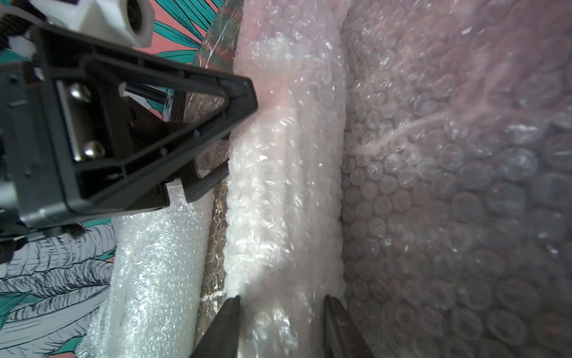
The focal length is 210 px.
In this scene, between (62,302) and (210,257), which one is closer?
(210,257)

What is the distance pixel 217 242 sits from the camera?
25.8 cm

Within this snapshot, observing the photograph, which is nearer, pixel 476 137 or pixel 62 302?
pixel 476 137

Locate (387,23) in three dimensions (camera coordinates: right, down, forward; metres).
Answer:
(0.060, -0.086, 0.127)

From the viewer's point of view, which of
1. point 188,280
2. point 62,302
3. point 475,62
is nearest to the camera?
point 475,62

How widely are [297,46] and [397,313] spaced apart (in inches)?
5.58

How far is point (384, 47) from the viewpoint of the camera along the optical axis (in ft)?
0.41

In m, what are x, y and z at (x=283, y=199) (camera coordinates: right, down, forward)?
(-0.001, 0.009, 0.097)

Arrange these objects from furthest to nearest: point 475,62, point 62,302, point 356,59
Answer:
point 62,302, point 356,59, point 475,62

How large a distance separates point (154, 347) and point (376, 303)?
26.7 cm

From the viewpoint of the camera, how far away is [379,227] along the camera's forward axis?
113mm

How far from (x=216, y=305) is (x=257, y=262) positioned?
19.2 cm

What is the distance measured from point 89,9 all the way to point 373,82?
0.16 metres

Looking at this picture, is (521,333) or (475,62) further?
(475,62)

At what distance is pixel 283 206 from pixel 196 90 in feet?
0.21

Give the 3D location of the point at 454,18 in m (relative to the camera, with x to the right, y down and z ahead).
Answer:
(0.079, -0.070, 0.101)

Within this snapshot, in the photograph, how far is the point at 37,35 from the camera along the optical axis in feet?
0.23

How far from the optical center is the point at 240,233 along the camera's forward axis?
98 mm

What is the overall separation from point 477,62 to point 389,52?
4.4cm

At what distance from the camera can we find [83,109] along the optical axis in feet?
0.26

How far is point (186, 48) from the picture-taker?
21.64 inches

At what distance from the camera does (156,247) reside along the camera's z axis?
243 mm

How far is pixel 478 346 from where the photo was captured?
0.08 m
